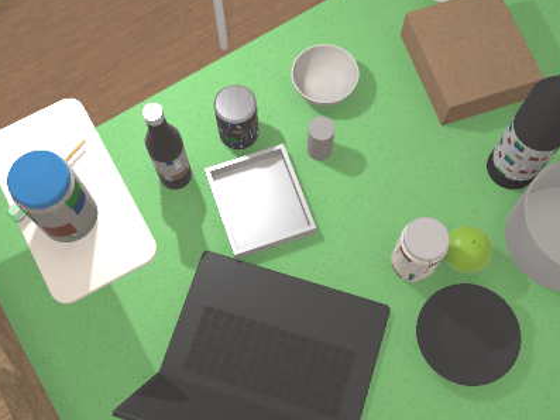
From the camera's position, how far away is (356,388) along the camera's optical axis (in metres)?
1.120

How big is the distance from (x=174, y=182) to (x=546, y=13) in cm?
79.8

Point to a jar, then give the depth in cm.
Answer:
(52, 195), 85.7 cm

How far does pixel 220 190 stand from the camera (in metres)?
1.257

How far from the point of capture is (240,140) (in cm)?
125.1

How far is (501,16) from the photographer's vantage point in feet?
4.291

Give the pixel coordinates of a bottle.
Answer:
[165,148]

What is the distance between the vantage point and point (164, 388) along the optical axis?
106.2cm

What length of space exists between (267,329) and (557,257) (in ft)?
1.697

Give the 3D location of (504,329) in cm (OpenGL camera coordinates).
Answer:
(37.3, -19.9, -115.5)

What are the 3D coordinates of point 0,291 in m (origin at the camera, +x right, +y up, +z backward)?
(-0.486, -0.141, -1.196)

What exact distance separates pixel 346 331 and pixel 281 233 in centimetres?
20.9

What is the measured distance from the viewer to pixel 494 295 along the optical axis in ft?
3.831

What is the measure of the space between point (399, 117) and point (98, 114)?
1365mm

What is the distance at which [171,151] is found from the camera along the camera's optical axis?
3.712 feet

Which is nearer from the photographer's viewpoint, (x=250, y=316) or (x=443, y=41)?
(x=250, y=316)

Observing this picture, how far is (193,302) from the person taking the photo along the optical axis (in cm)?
117.4

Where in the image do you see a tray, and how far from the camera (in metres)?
[260,200], 1.250 metres
